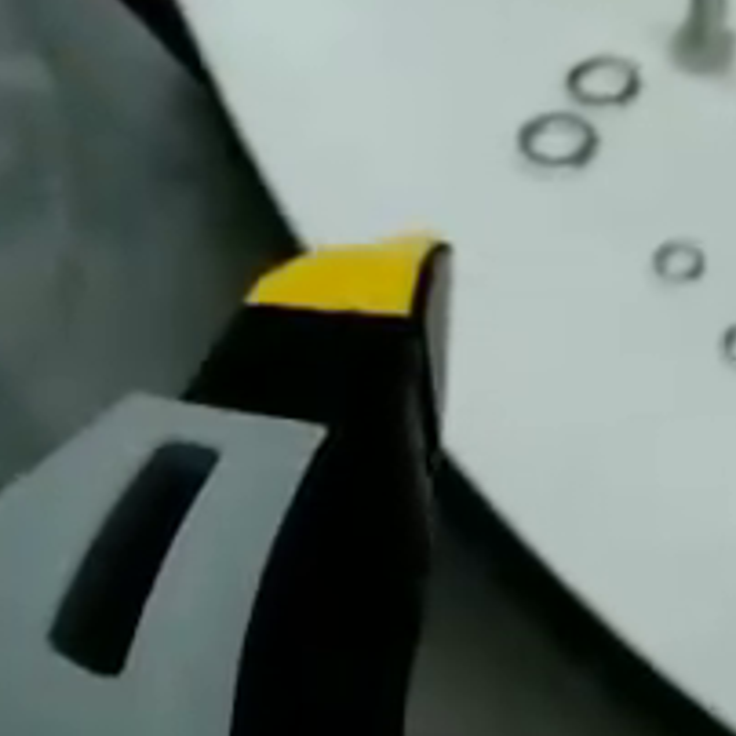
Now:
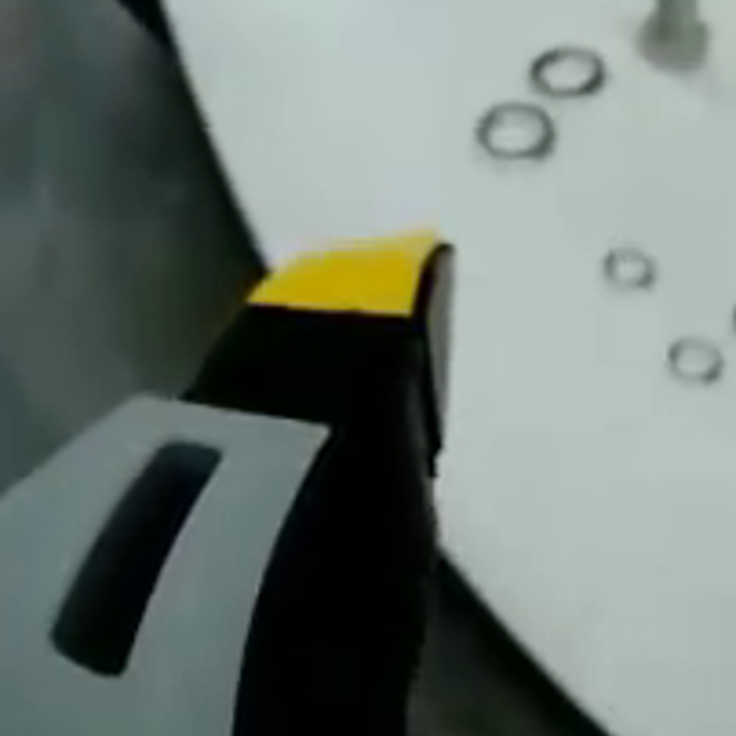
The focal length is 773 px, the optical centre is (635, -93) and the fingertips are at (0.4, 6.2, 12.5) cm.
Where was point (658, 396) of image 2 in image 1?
[710, 381]
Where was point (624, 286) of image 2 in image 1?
[674, 278]
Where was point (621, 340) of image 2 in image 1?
[671, 329]
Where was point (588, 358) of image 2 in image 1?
[638, 348]
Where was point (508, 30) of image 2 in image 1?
[540, 43]
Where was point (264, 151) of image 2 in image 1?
[303, 165]
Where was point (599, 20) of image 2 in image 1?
[632, 29]
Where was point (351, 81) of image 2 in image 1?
[387, 96]
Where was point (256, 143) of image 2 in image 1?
[294, 159]
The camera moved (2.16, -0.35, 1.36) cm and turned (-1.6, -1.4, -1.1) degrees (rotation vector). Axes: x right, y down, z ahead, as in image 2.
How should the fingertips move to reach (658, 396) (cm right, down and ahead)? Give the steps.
Match in image 1: (710, 381)
Lens distortion: too large to triangulate
Depth by eye ~ 20.0 cm
Right of the camera ~ 0.7 cm
Down from the camera ~ 14.8 cm
From the fingertips = (right, down, depth) - fingertips = (0.7, 14.8, 20.0) - (0.4, 6.2, 12.5) = (0.3, 8.6, 7.5) cm
Between the fingers? no
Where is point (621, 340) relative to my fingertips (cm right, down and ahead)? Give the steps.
Match in image 1: (671, 329)
Lens distortion: too large to triangulate
Depth by eye ~ 21.8 cm
Right of the camera ~ -0.4 cm
Down from the camera ~ 13.7 cm
From the fingertips = (right, down, depth) - fingertips = (-0.4, 13.7, 21.8) - (0.4, 6.2, 12.5) = (-0.8, 7.5, 9.3) cm
Between the fingers? no
